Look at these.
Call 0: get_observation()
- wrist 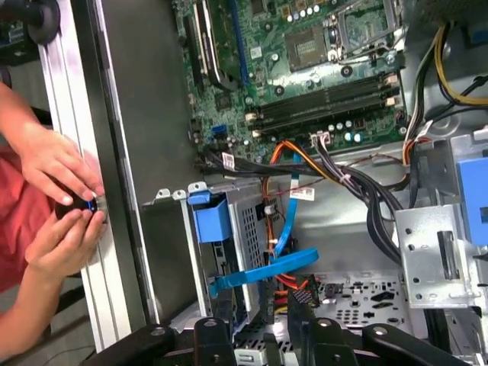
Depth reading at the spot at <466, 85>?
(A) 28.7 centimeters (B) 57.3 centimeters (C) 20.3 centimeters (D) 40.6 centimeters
(A)
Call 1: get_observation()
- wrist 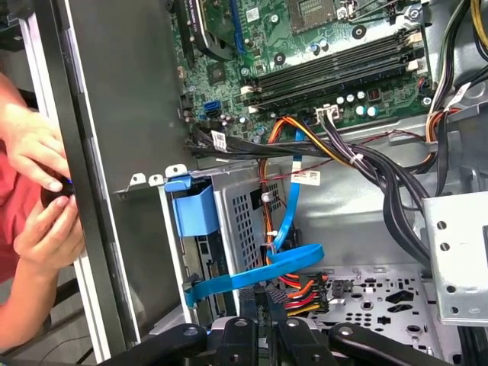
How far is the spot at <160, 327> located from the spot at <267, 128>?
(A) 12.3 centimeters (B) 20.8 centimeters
(B)
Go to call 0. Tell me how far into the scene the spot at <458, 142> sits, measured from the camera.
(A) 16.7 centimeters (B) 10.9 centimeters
(A)
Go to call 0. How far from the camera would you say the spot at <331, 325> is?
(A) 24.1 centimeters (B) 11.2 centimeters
(B)
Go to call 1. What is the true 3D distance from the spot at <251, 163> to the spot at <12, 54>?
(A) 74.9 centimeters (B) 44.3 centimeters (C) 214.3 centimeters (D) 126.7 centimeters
(C)
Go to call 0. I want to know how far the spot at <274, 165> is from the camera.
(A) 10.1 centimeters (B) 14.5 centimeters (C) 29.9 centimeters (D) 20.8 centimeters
(C)
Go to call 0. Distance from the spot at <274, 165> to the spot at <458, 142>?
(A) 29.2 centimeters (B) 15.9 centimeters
(B)
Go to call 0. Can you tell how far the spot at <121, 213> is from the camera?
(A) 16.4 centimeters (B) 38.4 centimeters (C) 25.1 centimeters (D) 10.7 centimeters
(C)
